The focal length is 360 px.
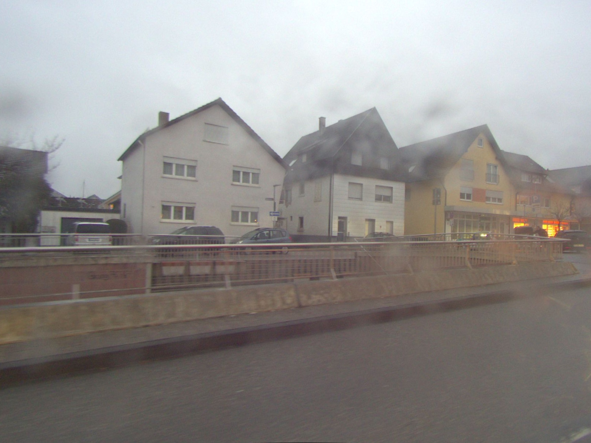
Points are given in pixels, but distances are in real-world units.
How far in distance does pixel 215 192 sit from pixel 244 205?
244 centimetres

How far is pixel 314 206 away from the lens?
34.3m

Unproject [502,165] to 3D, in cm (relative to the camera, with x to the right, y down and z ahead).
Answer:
(2347, -611, 4058)

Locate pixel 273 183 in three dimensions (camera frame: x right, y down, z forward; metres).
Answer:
(-1.56, -2.57, 25.62)

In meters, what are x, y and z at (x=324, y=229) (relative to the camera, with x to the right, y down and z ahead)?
(2.65, 0.66, 32.73)

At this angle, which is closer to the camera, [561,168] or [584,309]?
[584,309]

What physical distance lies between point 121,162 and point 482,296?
30.3m

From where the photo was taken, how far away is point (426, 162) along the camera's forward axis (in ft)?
130

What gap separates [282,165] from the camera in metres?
28.4

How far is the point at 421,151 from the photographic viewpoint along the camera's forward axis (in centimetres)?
4299

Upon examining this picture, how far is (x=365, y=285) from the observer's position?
22.5 ft

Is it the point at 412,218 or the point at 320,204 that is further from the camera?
the point at 412,218

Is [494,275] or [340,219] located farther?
[340,219]

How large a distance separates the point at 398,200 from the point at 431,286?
95.9ft

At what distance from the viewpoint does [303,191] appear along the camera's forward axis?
3617 cm

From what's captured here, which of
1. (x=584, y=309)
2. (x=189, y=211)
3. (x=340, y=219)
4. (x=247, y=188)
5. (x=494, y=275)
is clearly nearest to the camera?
(x=584, y=309)

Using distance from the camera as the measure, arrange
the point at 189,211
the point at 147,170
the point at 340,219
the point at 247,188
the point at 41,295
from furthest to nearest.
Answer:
1. the point at 340,219
2. the point at 247,188
3. the point at 189,211
4. the point at 147,170
5. the point at 41,295

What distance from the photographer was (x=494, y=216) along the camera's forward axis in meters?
40.7

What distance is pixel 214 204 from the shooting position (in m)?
25.4

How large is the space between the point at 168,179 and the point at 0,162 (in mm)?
11280

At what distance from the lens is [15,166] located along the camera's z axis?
12988 millimetres

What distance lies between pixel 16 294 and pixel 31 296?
362mm

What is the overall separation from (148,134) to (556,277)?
22.2 metres
